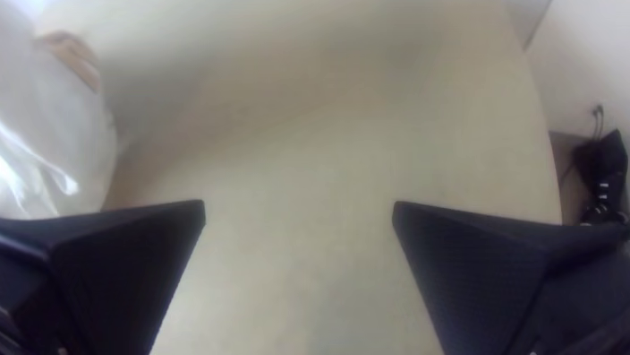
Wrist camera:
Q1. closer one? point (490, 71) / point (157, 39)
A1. Looking at point (490, 71) and point (157, 39), the camera sits closer to point (490, 71).

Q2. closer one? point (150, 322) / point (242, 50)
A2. Looking at point (150, 322) and point (242, 50), the camera sits closer to point (150, 322).

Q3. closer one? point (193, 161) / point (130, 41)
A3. Looking at point (193, 161) and point (130, 41), the camera sits closer to point (193, 161).

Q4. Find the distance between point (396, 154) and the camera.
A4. Point (396, 154) sits 33.2 centimetres from the camera.

